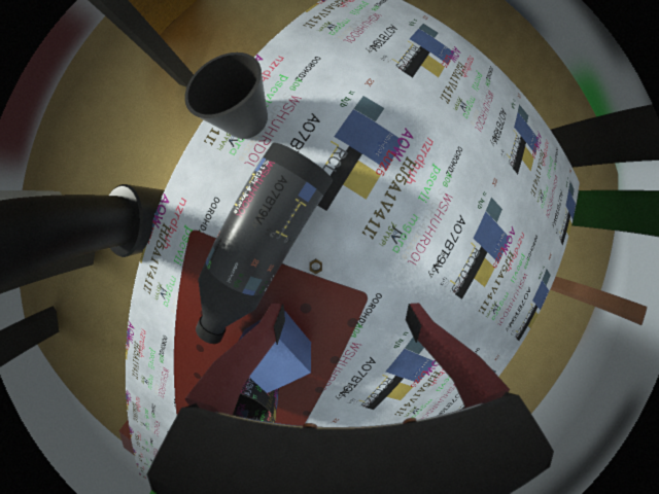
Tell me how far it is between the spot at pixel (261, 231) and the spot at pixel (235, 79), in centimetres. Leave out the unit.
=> 15
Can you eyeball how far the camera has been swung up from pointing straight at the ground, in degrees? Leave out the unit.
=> 8
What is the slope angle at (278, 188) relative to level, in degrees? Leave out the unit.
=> 3
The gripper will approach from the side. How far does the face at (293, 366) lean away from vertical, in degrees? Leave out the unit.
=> 90
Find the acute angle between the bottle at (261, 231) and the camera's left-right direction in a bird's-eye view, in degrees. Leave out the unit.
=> 58
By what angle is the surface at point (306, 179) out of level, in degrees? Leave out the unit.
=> 29
